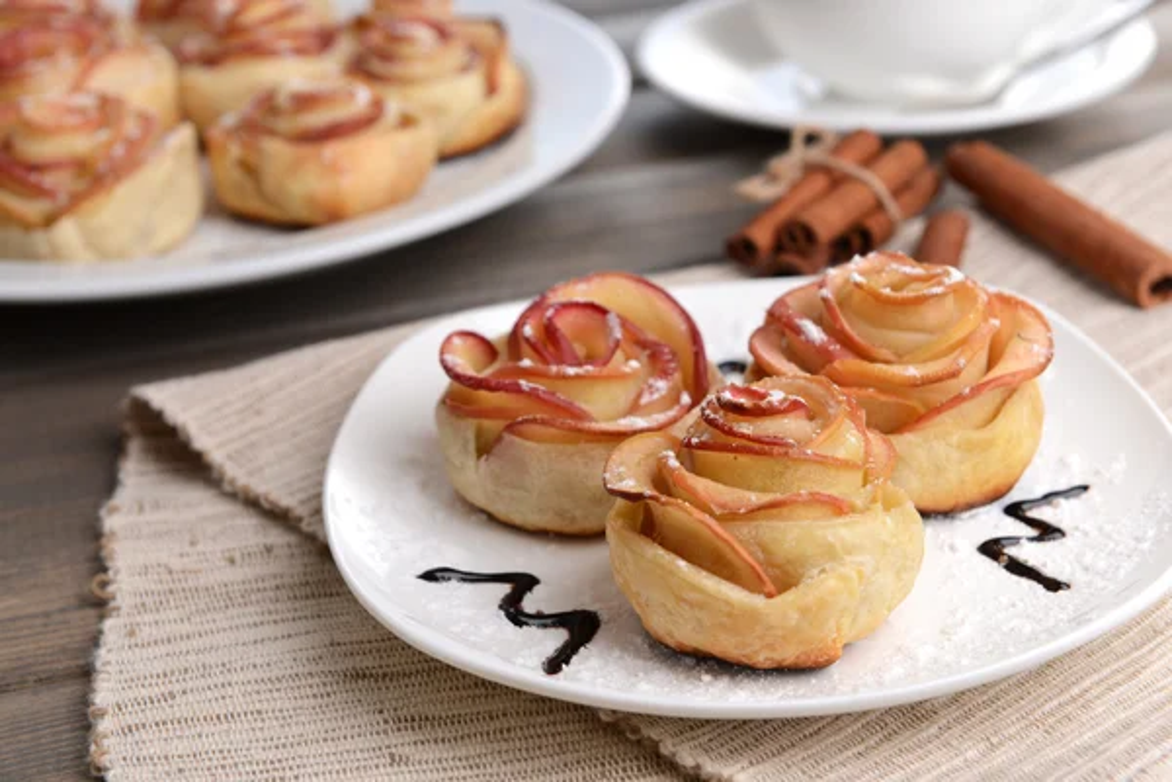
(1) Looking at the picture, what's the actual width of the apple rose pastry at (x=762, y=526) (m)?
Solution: 0.063 meters
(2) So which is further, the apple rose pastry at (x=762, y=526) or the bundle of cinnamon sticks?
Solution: The bundle of cinnamon sticks
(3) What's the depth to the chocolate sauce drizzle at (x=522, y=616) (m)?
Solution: 0.462 meters
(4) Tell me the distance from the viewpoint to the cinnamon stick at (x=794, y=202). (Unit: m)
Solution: 0.663 meters
